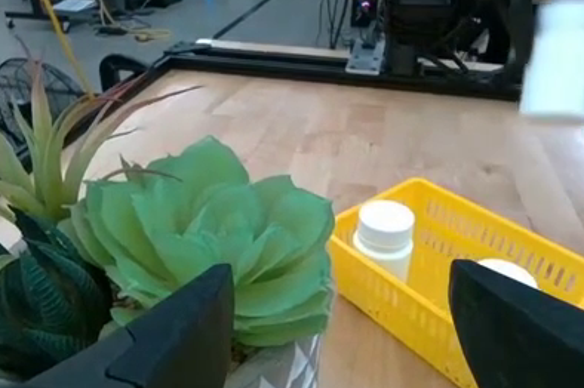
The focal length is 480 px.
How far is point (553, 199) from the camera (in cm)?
50.2
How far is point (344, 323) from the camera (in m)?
0.345
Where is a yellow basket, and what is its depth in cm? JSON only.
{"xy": [460, 231], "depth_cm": 36.8}
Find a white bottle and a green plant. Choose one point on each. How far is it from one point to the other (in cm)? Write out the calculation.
White bottle: pixel (387, 218), depth ≈ 31.5 cm
Green plant: pixel (157, 225), depth ≈ 16.3 cm
Gap in the image plane ≈ 10.8 cm
Depth gap = 31.5 − 16.3 = 15.2 cm
Straight-line distance = √(gap in the image plane² + depth gap²) = √(10.8² + 15.2²) = 18.6 cm
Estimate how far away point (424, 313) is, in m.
0.285
